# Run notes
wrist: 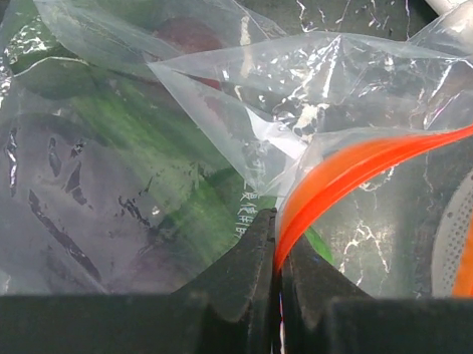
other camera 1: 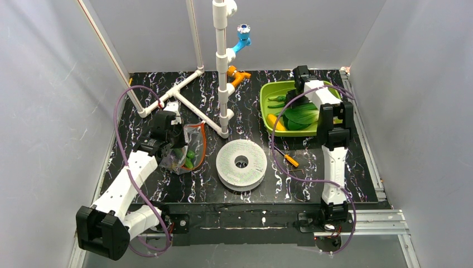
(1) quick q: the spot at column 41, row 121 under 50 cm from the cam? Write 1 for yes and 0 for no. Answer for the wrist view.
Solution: 1
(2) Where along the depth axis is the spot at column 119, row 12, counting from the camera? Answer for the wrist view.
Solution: About 26.3 cm.
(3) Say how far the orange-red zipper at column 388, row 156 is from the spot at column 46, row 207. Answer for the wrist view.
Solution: About 22.4 cm.
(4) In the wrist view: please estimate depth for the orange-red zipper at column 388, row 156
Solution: About 11.8 cm.
